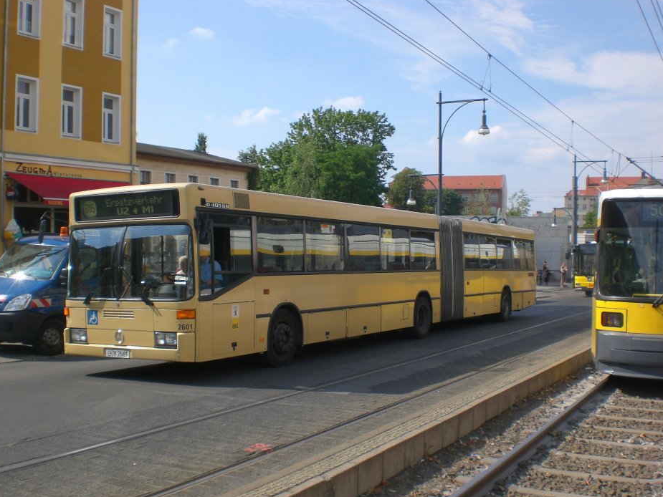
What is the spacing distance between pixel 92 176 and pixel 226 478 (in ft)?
71.3

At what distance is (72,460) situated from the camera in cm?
653

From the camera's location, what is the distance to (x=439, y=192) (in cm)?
2702

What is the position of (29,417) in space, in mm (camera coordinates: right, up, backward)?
(-3387, -1890, -8247)

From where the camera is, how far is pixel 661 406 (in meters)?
9.96

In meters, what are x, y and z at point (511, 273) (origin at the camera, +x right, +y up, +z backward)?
(5.68, -0.81, -23.47)

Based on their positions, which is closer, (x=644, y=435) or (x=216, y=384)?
(x=644, y=435)

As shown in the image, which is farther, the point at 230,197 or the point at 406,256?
the point at 406,256

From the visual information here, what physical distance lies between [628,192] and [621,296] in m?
1.60

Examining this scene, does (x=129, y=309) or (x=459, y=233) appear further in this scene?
(x=459, y=233)

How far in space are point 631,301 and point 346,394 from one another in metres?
4.31

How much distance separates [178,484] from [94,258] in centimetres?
598

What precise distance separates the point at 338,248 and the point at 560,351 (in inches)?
200

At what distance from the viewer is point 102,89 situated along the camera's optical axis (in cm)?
2648

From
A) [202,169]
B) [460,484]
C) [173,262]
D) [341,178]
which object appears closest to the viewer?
[460,484]

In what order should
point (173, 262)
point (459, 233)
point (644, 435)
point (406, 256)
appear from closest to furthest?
point (644, 435), point (173, 262), point (406, 256), point (459, 233)

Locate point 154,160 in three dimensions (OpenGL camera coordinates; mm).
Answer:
(-10093, 5003, -42267)

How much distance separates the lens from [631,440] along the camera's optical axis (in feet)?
26.3

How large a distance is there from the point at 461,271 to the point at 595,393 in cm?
924

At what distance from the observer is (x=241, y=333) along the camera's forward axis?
11.2m

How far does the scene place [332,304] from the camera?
13831 millimetres

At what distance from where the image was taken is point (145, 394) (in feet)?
32.0

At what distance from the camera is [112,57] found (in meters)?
26.9
